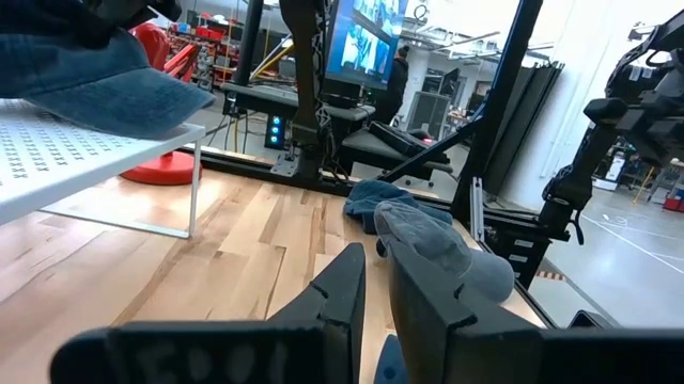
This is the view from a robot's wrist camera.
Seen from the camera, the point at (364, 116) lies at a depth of 1275 millimetres.
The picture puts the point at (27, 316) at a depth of 285 millimetres.
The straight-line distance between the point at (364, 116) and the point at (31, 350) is 1137 millimetres.
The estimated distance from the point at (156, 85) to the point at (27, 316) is 241 millimetres.
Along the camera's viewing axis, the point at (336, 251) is 491 millimetres out.
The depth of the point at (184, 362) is 35 millimetres.
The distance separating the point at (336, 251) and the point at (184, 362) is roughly 460 millimetres.
